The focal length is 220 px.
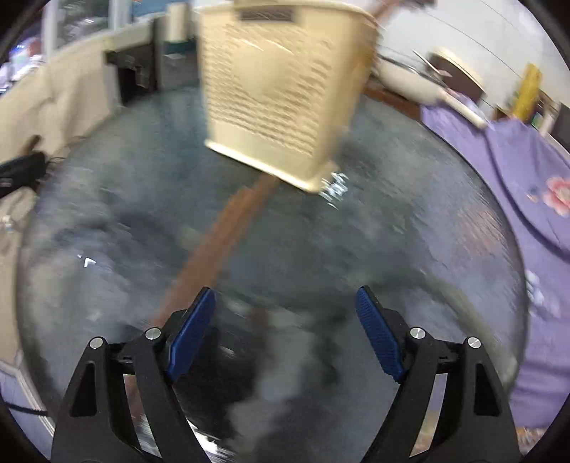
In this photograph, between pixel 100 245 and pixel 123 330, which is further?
pixel 100 245

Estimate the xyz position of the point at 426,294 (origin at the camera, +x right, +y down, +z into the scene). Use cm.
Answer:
(10.6, 4.8, 13.4)

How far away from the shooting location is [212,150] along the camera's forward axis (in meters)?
0.21

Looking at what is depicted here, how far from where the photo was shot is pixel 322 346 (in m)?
0.11

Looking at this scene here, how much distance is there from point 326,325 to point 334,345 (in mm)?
13

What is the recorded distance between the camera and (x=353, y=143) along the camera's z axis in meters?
0.26

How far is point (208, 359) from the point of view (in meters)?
0.10

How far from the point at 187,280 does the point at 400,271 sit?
14.6cm

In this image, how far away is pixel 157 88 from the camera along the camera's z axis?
0.63 metres

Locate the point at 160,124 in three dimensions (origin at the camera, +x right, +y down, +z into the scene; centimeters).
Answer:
(-17.8, -15.2, 25.2)

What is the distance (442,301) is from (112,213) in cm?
27.9

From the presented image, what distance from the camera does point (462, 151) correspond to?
19.08 inches

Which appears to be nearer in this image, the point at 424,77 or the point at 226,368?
the point at 226,368

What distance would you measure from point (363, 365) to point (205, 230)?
0.14 m

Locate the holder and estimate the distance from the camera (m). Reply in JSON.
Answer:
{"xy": [281, 95], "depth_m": 0.145}

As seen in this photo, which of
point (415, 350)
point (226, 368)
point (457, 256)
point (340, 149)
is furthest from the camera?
point (340, 149)

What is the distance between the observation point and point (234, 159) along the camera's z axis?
0.20 meters

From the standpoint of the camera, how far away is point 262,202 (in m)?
0.17
